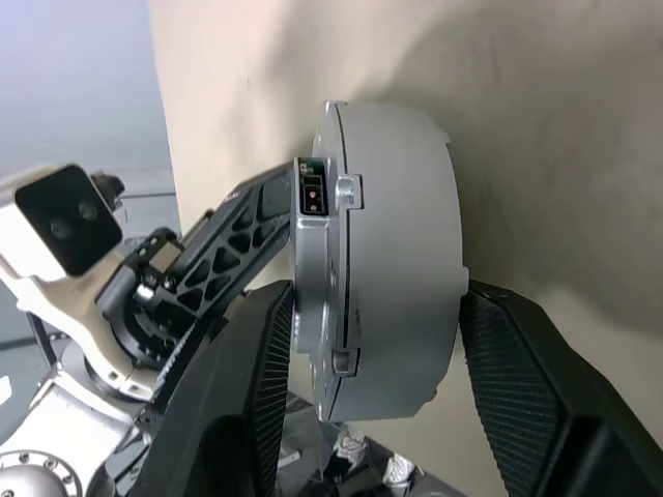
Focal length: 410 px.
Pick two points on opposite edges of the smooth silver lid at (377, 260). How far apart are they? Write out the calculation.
True size ~ 3.9 cm
Edges: (295, 262), (463, 259)
Apparent size = sqrt((463 - 295)**2 + (262 - 259)**2) = 168 px
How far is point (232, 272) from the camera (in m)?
0.16
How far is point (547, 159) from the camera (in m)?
0.10
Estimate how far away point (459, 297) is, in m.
0.09
